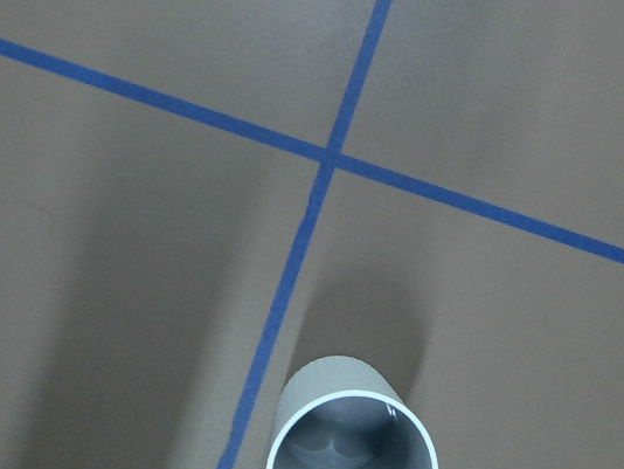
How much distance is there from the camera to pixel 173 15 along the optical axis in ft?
1.153

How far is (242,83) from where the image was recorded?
353 millimetres

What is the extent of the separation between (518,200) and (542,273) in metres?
0.052

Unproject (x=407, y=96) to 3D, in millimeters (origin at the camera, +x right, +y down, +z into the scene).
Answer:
(64, -92, 357)

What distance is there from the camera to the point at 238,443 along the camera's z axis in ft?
1.150

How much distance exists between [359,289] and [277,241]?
0.062m

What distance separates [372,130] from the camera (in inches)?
14.00

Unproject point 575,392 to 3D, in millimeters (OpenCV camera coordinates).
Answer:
(178, 107, 359)

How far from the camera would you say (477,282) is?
1.172ft

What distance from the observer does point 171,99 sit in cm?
35.0

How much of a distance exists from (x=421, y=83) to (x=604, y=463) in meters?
0.285

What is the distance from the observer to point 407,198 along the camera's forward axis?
356 mm

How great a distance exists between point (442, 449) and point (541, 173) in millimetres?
196

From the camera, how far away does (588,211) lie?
0.361 m

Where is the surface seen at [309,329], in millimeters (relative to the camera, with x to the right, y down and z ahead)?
(-2, 61, 353)

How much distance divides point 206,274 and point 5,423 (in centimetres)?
15.3

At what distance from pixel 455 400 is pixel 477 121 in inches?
7.37

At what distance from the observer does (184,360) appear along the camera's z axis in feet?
1.147
